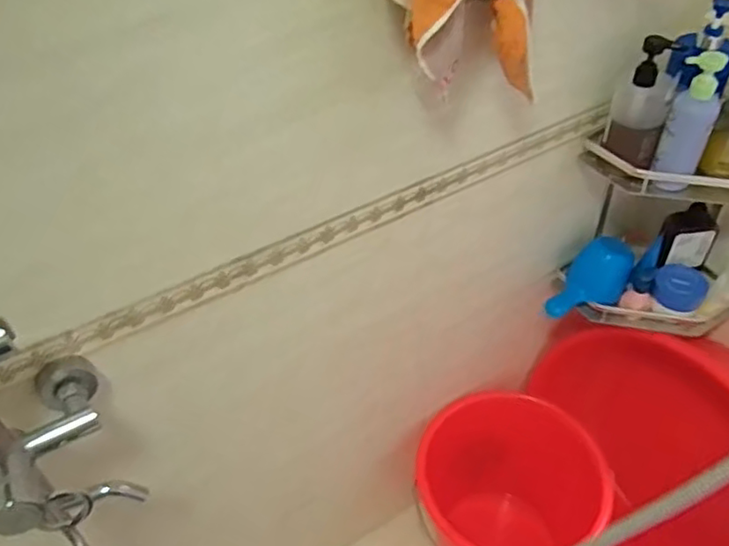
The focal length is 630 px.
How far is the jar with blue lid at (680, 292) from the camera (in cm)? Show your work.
Endpoints: (651, 289), (709, 289)
True span ≈ 10.2 cm
Apparent span = 709 - 651 = 58 px
Distance from the camera = focal length · true span / apparent span = 630 · 10.2 / 58 = 110.8 cm
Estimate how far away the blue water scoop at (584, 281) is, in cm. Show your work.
Endpoints: (612, 236), (558, 318)
True span ≈ 17.4 cm
Apparent span = √((612 - 558)² + (318 - 236)²) = 98 px
Distance from the camera = focal length · true span / apparent span = 630 · 17.4 / 98 = 111.9 cm
